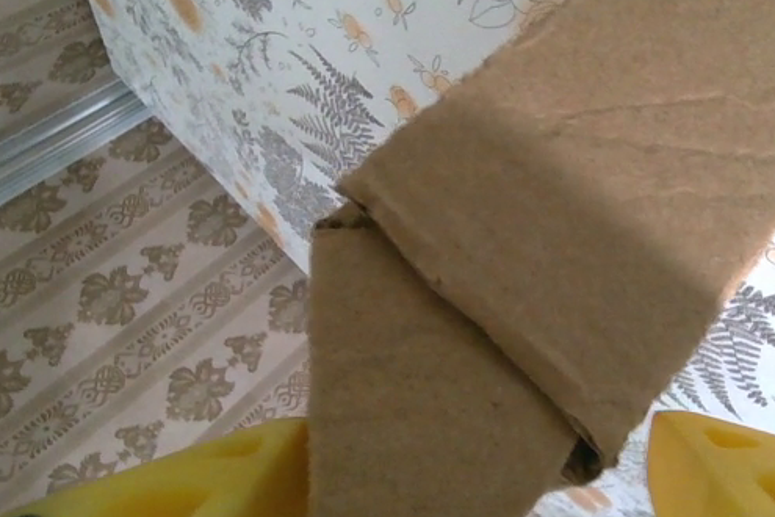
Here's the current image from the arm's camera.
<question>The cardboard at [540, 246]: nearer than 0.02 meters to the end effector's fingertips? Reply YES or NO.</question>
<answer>NO</answer>
